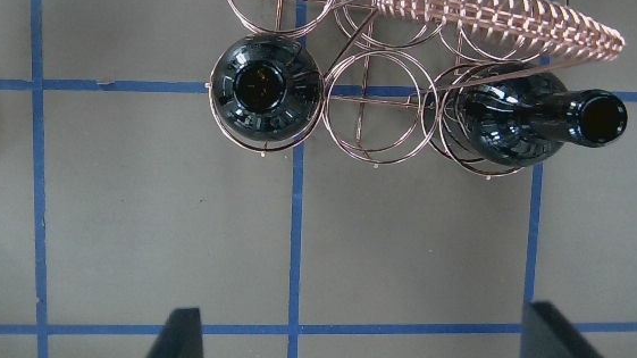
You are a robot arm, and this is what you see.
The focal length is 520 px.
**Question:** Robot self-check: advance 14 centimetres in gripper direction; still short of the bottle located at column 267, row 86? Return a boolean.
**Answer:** False

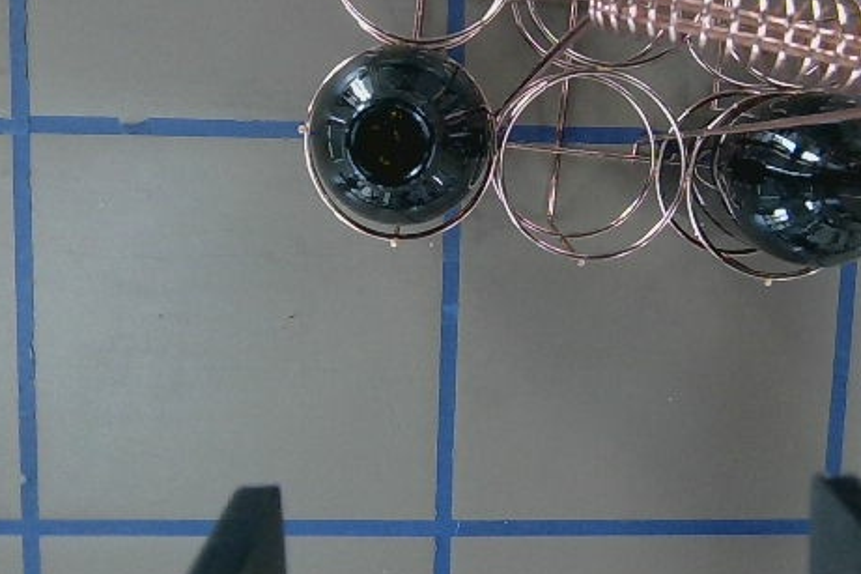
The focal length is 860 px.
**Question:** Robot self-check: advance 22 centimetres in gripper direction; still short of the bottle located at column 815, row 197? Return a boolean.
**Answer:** False

